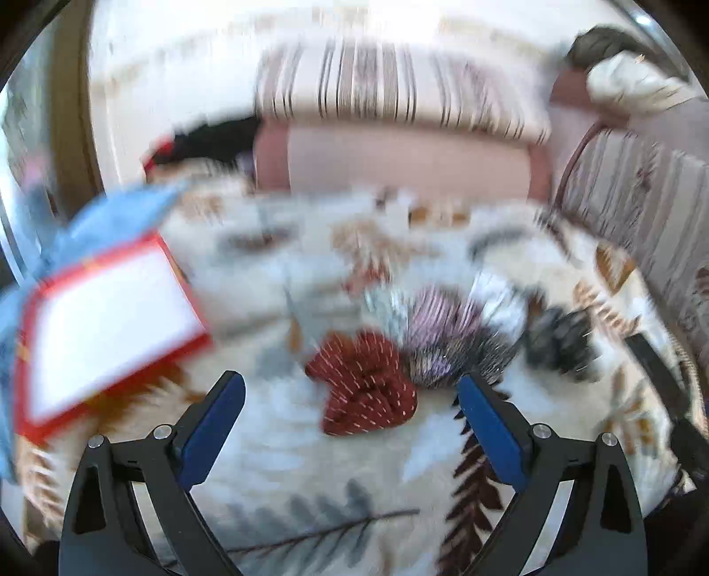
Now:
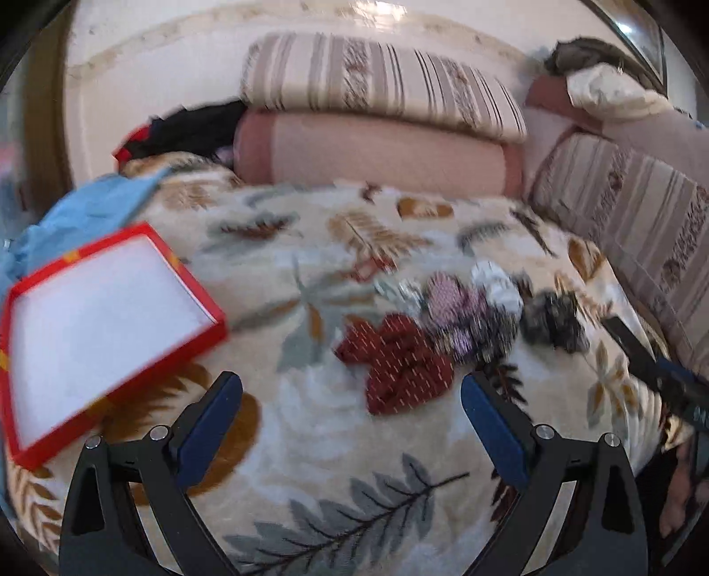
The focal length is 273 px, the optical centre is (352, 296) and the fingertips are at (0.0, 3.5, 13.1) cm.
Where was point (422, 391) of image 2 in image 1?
[380, 416]
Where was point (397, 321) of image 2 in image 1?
[362, 340]
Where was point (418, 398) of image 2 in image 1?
[374, 424]
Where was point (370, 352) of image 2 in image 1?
[328, 370]
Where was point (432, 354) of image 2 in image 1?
[399, 377]
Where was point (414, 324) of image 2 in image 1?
[387, 343]
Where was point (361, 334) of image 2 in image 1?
[324, 352]
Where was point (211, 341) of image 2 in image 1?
[196, 347]
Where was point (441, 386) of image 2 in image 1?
[399, 414]
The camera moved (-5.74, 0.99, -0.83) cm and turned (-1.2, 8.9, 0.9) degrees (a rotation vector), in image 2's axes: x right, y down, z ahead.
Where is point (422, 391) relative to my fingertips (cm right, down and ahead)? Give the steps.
Same point in image 1: (380, 416)
Lens distortion: small
Without the rotation = (380, 416) rotated by (1.2, -8.9, -0.9) degrees = (339, 409)
Parallax in x = 339 - 422 = -83 px
Pixels from centre = 339 - 352 = -13 px
Depth = (focal length · move right - pixels from centre · move ahead) / parallax = (273 · (-5.74) - (-13) · (-0.83)) / (-83) = (-1567.02 - 10.79) / (-83) = -1577.81 / (-83) = 19.0 cm
Right of the camera ≈ 5.2 cm
Down from the camera ≈ 7.0 cm
Offset = (right, down, depth) - fingertips = (5.2, 7.0, 19.0) - (0.0, 3.5, 13.1) = (5.2, 3.5, 5.9) cm
Between the fingers? no
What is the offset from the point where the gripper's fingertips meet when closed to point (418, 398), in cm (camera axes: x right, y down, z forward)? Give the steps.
Same point in image 1: (374, 424)
Lens distortion: small
Without the rotation = (374, 424) rotated by (1.2, -8.9, -0.9) degrees = (333, 417)
Parallax in x = 333 - 418 = -85 px
Pixels from centre = 333 - 352 = -19 px
Depth = (focal length · move right - pixels from centre · move ahead) / parallax = (273 · (-5.74) - (-19) · (-0.83)) / (-85) = (-1567.02 - 15.77) / (-85) = -1582.79 / (-85) = 18.6 cm
Right of the camera ≈ 4.8 cm
Down from the camera ≈ 7.5 cm
Offset = (right, down, depth) - fingertips = (4.8, 7.5, 18.6) - (0.0, 3.5, 13.1) = (4.8, 4.0, 5.5) cm
Between the fingers? no
